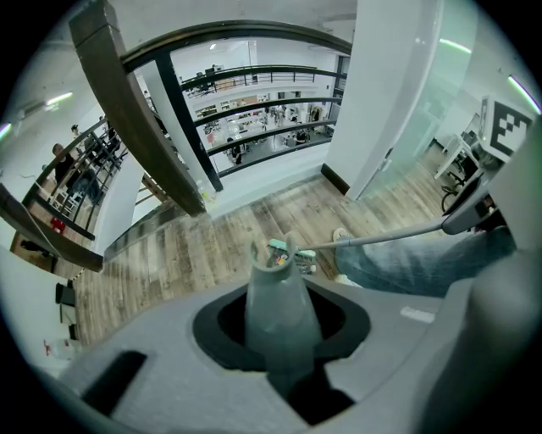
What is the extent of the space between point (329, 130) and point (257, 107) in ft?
16.429

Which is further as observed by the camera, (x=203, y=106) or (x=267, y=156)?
(x=203, y=106)

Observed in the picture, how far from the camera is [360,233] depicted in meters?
0.773

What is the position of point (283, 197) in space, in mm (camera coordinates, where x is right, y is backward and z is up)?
(60, -934, 129)

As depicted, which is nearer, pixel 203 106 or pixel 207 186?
pixel 207 186

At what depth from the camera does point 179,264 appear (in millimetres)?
692

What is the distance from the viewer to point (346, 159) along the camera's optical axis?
779 mm

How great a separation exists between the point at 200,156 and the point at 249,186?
0.374 meters

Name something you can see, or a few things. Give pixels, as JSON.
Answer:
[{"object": "tapered grey dustpan handle", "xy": [279, 297]}]

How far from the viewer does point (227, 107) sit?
15.238ft

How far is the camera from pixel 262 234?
0.792 metres

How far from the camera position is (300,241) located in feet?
2.506

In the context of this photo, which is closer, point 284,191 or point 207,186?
point 207,186

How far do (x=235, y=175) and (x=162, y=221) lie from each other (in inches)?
28.79

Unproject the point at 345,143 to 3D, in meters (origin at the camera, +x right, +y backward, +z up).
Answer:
(0.465, -0.726, 0.478)

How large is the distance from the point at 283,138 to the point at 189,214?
5.461m

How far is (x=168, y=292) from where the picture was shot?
0.596 metres

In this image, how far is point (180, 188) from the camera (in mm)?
637
